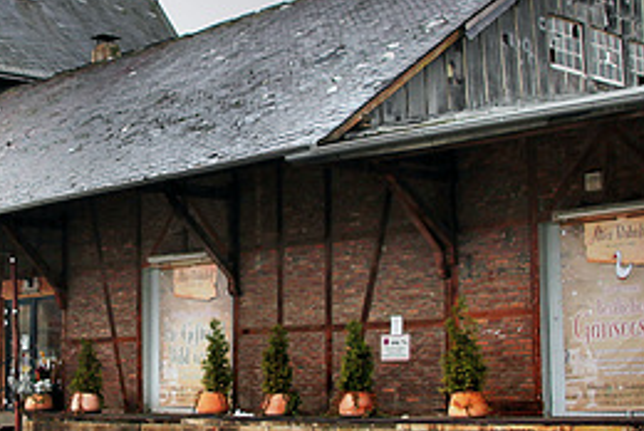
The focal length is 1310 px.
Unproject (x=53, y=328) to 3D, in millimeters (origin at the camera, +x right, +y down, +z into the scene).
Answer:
(-4285, 1807, 20563)

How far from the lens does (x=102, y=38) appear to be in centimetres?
2780

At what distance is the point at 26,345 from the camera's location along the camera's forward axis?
20989 mm

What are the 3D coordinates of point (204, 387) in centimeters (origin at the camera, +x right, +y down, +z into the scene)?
(-156, 229, 1732)

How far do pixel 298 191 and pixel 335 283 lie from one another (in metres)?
1.35

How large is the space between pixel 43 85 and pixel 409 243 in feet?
42.8

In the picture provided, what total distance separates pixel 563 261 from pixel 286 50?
609 centimetres

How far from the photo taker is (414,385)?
604 inches

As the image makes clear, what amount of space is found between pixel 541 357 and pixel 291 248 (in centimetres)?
384

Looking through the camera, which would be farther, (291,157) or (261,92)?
(261,92)

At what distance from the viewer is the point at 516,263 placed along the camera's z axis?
48.1 ft

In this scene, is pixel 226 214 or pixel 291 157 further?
pixel 226 214

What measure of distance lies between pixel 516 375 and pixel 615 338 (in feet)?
3.79

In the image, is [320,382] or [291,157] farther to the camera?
[320,382]

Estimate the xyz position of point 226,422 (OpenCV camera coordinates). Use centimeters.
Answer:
(-119, 258, 1633)

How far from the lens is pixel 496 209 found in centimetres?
1492

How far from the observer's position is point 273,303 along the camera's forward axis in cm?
1702

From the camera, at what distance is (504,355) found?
14.6 metres

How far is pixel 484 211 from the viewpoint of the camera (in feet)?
49.3

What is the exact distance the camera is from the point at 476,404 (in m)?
14.1

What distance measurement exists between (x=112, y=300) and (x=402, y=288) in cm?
548
